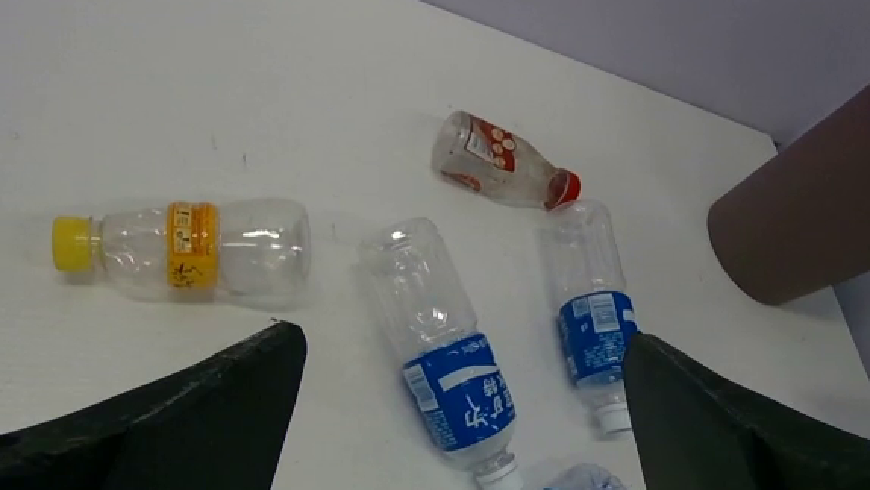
Question: How far is the yellow-capped bottle at (244,246) beyond where the jaws currently end, along the gripper axis?
(1) 26.3 cm (2) 17.5 cm
Answer: 2

Question: which way to nudge the arm for the yellow-capped bottle at (244,246), left or right
(1) left (2) right
Answer: 1

